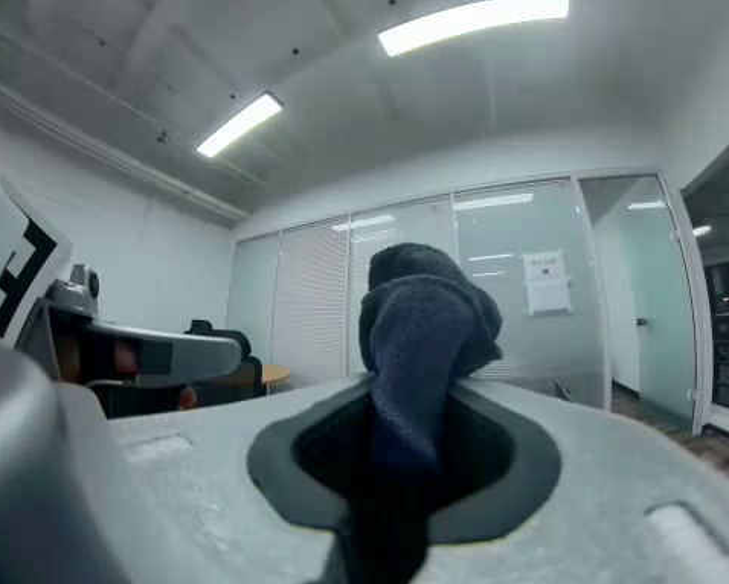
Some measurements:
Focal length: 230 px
How much distance separates the camera from point x=508, y=109? Round it. -> 174 centimetres.
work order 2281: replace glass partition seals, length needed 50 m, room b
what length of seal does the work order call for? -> 50 m
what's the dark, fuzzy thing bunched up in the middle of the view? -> it looks like a dark fabric item, maybe a cloth or towel.
nearer the camera? point x=438, y=86 or the cloth at pixel x=424, y=336 -> The cloth at pixel x=424, y=336.
What's the camera's distance to point x=555, y=148? Round it. -> 148 centimetres.
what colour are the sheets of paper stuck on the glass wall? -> they're white.
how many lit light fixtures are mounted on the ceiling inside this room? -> there are two lit fixtures on the ceiling.
I want to know how far the cloth at pixel x=424, y=336 is from point x=508, y=109. Round it. -> 300 centimetres.
